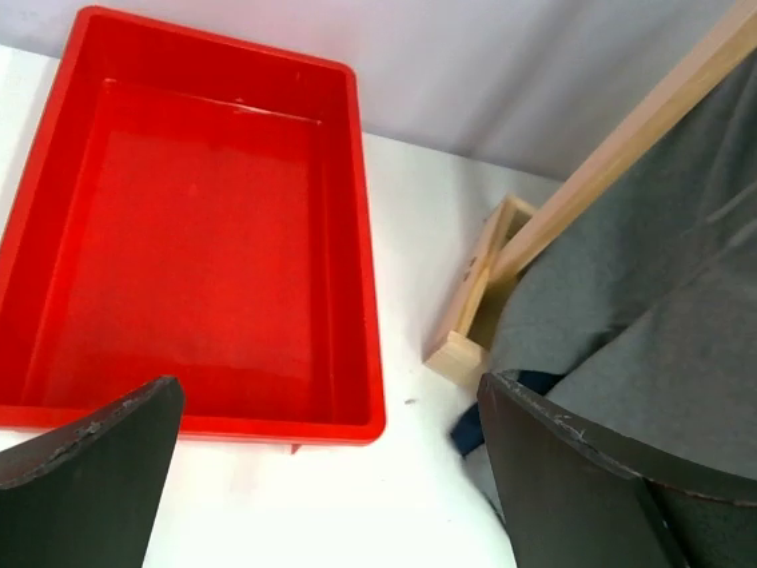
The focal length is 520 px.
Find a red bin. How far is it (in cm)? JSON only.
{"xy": [170, 227], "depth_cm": 51.0}
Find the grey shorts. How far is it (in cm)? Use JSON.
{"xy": [650, 321], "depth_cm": 42.0}
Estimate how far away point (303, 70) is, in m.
0.58
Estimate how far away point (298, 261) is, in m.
0.53
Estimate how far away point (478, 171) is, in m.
0.69
